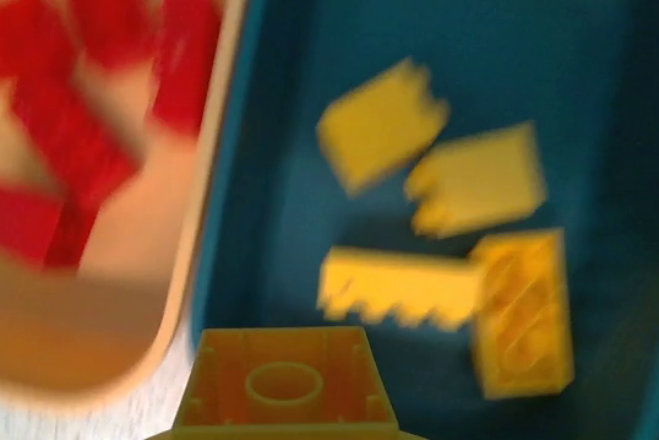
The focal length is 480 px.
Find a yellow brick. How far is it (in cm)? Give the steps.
Location: (374, 129)
Endpoints: (360, 87), (404, 161)
Size in pixels = √((404 − 360)² + (161 − 87)²) = 86 px
Actual size ≈ 3.5 cm
Distance from the camera = focal length × actual size / size in pixels = 480 × 3.5 / 86 = 19.5 cm
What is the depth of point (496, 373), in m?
0.20
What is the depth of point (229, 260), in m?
0.19
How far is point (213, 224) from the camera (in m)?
0.17
